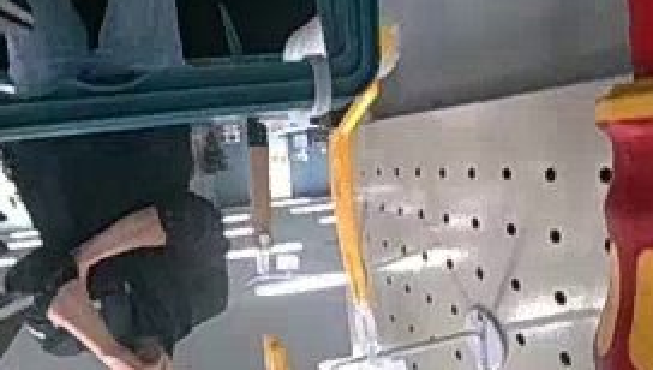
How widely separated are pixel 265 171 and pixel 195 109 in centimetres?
31.6

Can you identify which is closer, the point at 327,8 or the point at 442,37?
the point at 327,8

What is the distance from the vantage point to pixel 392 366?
288mm

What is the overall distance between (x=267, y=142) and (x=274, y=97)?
1.021ft

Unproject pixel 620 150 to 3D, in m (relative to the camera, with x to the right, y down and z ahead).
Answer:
(0.063, -0.008, 0.121)

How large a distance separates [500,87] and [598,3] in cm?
7.7

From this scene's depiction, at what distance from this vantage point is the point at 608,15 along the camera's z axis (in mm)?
257

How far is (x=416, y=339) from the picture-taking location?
0.390 m

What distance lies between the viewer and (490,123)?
28.9 cm

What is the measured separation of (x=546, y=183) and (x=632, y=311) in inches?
5.72

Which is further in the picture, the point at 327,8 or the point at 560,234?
the point at 560,234

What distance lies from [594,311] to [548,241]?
36 millimetres

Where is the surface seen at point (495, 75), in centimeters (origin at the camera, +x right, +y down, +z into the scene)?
(10.3, -6.8, 33.3)

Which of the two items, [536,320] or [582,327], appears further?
[536,320]

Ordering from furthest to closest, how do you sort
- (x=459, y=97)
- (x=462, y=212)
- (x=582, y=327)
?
(x=459, y=97), (x=462, y=212), (x=582, y=327)

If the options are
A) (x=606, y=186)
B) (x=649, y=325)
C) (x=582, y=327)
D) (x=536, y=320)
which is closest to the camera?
(x=649, y=325)

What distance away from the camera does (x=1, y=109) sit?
0.111 m

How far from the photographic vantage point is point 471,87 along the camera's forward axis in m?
0.356

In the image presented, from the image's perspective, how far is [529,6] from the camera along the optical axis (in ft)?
0.987

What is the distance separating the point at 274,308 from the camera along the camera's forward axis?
4.073m

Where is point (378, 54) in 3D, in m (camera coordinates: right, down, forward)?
(0.014, -0.036, 0.143)

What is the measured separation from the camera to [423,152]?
353 mm

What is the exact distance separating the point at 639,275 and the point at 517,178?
16.1 cm
